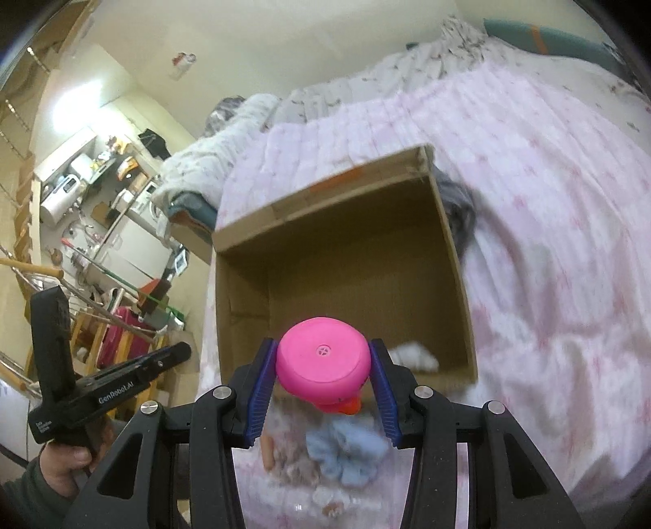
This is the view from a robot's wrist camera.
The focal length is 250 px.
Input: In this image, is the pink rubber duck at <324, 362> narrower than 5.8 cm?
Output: Yep.
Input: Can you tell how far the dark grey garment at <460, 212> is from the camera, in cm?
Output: It's roughly 26.5 cm from the lens.
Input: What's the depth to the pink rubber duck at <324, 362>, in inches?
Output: 3.9 in or so.
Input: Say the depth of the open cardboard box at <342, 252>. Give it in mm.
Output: About 333 mm from the camera.
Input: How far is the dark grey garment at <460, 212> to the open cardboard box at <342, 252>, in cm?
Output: Best guess: 16.4 cm.
